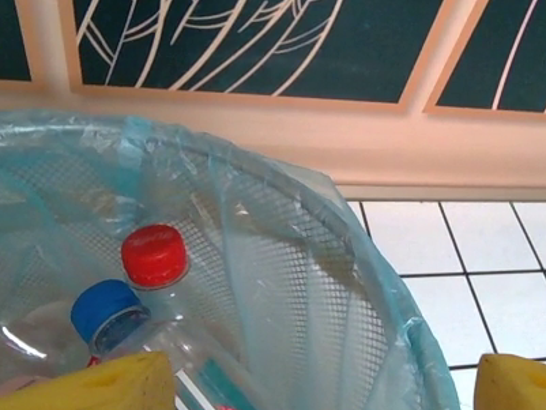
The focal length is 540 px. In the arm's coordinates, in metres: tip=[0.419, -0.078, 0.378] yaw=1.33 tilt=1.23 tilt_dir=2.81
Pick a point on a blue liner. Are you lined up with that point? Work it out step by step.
Blue liner: at (292, 262)
Going straight down, the gripper lands: below the picture
Error right in the picture ≈ 0.014 m
Error up in the picture ≈ 0.103 m
Picture right, in the arm's axes = (cos(yaw), sin(yaw)) = (cos(1.33), sin(1.33)) = (0.238, 0.971)
Picture up, in the arm's axes = (-sin(yaw), cos(yaw)) = (-0.971, 0.238)
Move = error right * picture right + error up * picture up = 0.014 * (0.238, 0.971) + 0.103 * (-0.971, 0.238) = (-0.097, 0.038) m
New position = tip + move = (0.419, -0.078) + (-0.097, 0.038) = (0.322, -0.040) m
Distance to move = sqrt((-0.097)^2 + 0.038^2) = 0.104 m
Lined up (within 0.02 m)? 0.104 >= 0.02, so no
